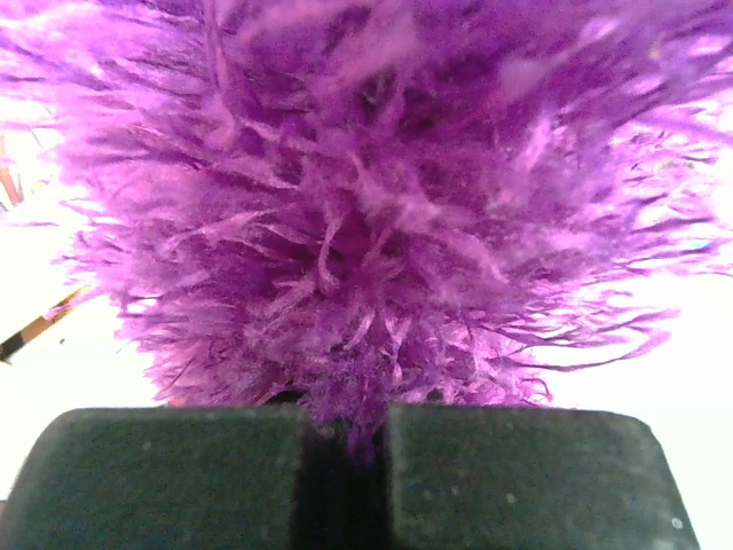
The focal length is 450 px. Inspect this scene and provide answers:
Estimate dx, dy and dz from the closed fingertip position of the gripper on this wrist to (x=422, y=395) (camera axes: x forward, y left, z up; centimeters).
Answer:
(-6.7, -1.2, -0.4)

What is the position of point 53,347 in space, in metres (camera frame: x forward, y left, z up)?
(0.422, 0.297, -0.070)

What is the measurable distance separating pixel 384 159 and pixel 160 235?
0.044 meters

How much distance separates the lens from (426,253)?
80 millimetres

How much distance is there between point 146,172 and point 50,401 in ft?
1.348

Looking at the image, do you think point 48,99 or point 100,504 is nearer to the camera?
point 100,504

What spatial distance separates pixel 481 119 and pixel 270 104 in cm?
3.5

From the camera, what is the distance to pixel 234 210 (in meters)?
0.080

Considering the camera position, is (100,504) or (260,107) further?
(260,107)

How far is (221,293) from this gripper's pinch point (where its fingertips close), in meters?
0.070

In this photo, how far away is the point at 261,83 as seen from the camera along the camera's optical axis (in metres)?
0.073

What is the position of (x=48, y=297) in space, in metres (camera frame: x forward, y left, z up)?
(0.393, 0.281, -0.020)

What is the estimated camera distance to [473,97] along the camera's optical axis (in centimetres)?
7.3

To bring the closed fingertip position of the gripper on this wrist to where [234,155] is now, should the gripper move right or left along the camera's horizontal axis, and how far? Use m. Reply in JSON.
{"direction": "left", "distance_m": 0.021}

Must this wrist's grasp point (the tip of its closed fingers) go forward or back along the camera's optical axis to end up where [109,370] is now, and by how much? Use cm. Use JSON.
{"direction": "forward", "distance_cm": 24.1}

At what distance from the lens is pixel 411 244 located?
0.080m

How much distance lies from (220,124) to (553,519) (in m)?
0.073

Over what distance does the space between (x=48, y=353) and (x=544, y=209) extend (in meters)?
0.484

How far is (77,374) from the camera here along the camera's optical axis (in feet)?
1.306

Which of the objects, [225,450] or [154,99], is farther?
[154,99]

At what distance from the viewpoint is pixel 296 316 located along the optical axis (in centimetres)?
8.4

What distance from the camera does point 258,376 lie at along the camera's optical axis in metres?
0.087

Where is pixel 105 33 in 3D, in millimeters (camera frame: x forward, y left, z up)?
(72, 42, 39)

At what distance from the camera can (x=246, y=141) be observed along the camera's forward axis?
0.076m

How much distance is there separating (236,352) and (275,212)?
0.029 m
